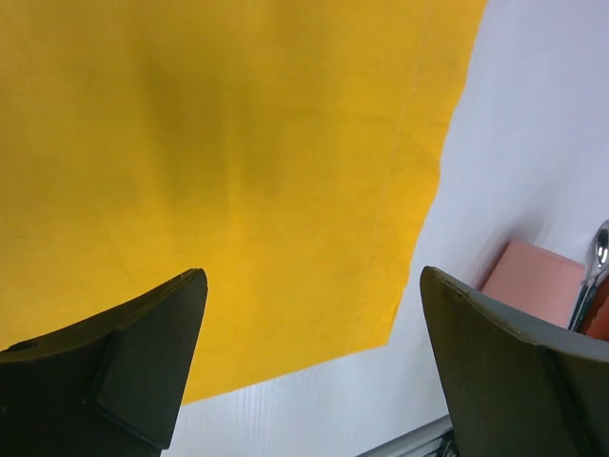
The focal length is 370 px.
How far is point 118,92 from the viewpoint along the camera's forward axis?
0.144 meters

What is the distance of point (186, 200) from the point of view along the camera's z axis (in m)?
0.177

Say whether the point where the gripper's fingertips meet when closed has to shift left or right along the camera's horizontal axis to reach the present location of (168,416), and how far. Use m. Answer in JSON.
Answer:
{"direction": "left", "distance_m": 0.044}

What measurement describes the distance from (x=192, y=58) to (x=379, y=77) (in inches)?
3.74

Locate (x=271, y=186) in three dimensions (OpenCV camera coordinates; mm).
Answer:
(-20, -22, 195)

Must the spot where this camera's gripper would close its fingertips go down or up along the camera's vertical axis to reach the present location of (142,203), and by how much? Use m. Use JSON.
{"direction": "up", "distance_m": 0.031}

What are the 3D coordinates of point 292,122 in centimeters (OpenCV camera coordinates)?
(-0.8, -5.3, 18.3)

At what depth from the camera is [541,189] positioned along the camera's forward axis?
0.320m

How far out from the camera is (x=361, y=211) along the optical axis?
23.2 centimetres

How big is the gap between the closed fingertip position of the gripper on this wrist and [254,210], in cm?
6.3

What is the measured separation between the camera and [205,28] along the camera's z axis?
0.483 ft

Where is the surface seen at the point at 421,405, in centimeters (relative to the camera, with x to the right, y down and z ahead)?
(12.5, 19.7, 41.4)

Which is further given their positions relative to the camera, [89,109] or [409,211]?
[409,211]

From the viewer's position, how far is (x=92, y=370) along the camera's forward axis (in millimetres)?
75

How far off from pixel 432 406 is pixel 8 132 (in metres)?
0.459

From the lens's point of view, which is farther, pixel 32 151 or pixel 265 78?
pixel 265 78

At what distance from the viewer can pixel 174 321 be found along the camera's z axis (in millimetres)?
117

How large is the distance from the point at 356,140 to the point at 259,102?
0.061m

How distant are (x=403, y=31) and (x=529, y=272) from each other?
23.9cm

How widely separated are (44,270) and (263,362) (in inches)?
5.79

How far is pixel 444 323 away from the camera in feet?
0.400

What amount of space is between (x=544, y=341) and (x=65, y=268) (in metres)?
0.183

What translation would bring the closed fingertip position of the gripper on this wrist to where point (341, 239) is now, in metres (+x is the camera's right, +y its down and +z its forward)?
(0.019, -0.013, 0.086)

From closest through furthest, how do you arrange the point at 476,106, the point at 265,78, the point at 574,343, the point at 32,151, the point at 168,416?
the point at 574,343
the point at 168,416
the point at 32,151
the point at 265,78
the point at 476,106

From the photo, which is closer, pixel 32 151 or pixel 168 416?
pixel 168 416

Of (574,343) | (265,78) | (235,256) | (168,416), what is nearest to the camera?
(574,343)

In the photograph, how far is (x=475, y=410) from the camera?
99 mm
